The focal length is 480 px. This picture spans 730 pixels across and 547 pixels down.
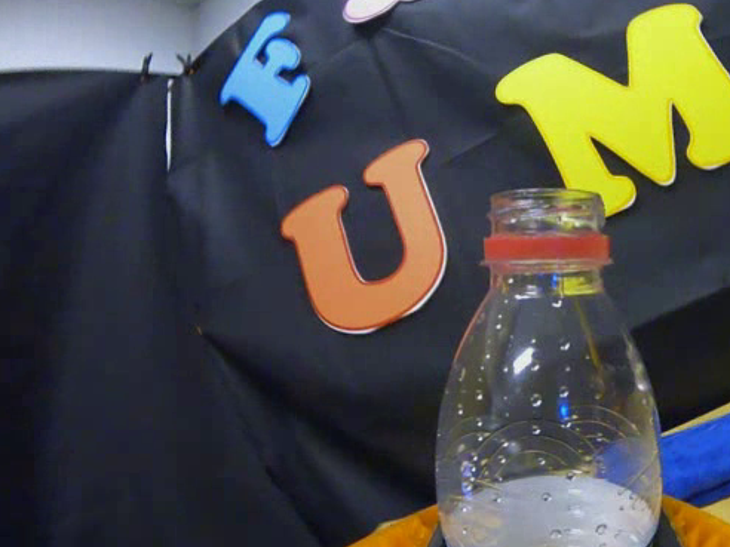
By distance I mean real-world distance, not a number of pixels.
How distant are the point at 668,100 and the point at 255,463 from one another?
89.2 centimetres

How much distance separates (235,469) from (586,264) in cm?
78.7

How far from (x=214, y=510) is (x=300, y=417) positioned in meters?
0.243

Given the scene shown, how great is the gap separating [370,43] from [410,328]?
55.9cm

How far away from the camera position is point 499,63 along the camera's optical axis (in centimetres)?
61.3

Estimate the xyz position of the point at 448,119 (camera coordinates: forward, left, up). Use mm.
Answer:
(656, -107, 255)

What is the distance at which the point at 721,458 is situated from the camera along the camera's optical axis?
297 mm

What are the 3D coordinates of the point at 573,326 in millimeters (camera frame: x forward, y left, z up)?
(91, -43, -13)

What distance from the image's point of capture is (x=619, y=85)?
1.700 ft

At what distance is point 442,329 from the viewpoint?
63.3cm

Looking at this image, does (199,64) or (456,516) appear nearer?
(456,516)

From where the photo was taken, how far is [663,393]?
476 mm

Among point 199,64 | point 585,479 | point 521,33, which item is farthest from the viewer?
point 199,64

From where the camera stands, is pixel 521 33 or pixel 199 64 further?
pixel 199 64

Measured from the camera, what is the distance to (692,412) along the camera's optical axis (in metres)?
0.462

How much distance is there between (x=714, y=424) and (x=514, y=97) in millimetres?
538

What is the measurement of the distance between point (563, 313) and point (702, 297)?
1.642 ft

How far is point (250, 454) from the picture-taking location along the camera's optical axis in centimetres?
75.9

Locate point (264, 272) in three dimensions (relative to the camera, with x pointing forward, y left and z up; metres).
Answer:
(0.809, 0.175, 0.005)

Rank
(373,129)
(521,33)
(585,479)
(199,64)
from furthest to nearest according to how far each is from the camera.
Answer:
(199,64) > (373,129) > (521,33) > (585,479)

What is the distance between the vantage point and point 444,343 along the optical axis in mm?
631

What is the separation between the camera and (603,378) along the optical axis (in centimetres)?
8.7

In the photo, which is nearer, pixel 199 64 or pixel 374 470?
pixel 374 470
